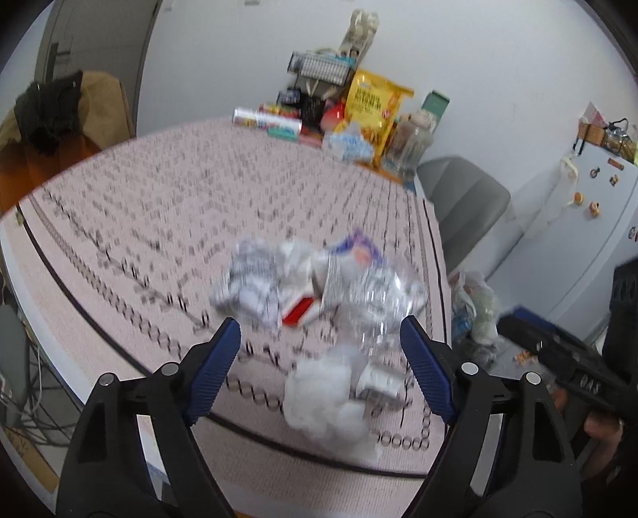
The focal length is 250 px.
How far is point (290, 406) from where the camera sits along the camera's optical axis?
14.5 centimetres

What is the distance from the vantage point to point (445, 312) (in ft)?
1.000

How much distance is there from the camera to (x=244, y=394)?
0.501 feet

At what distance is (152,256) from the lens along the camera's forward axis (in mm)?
210

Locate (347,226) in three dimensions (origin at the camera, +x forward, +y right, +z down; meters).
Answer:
(0.372, 0.044, -0.043)

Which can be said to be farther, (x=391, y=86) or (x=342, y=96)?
(x=342, y=96)

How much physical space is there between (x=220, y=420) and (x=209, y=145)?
49.7 cm

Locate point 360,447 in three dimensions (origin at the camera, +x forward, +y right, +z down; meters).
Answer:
(0.144, 0.032, 0.149)

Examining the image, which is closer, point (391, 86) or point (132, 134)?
point (132, 134)

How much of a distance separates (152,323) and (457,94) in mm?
1224

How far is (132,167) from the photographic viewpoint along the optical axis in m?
0.307

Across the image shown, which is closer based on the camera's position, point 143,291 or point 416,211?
point 143,291

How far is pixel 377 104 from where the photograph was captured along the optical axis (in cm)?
68.7

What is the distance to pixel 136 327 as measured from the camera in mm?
153

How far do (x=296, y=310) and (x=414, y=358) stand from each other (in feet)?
0.425

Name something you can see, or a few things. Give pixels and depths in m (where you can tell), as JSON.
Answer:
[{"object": "purple wrapper", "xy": [359, 249], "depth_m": 0.268}, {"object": "white tissue wad", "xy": [323, 395], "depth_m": 0.142}, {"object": "clear plastic bottle", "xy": [379, 303]}]

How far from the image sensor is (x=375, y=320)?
0.658ft

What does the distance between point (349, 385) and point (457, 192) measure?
38.81 inches
